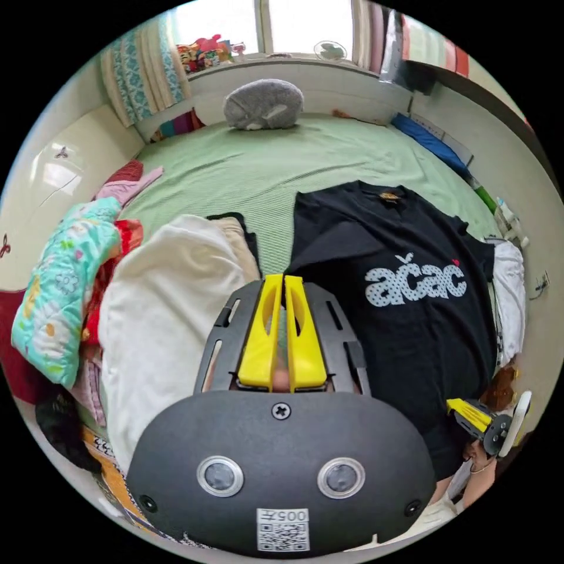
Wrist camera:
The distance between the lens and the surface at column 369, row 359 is 22.1 cm.
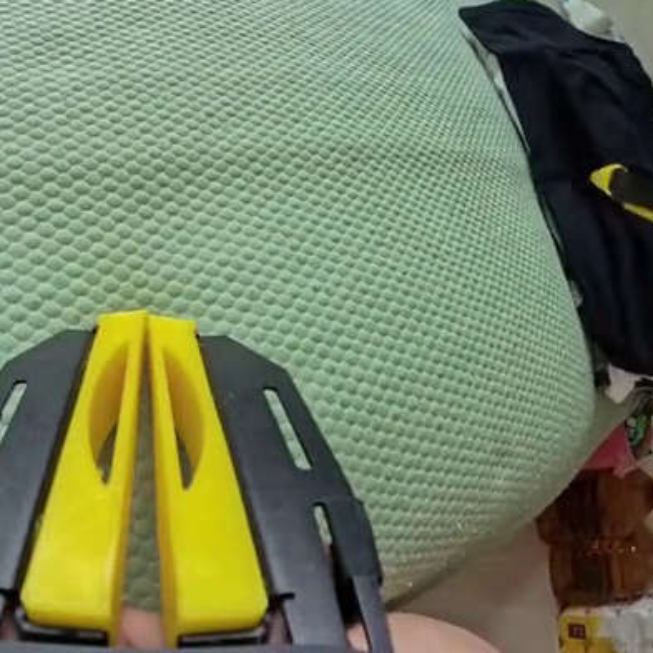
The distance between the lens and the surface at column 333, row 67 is 27.0 cm.
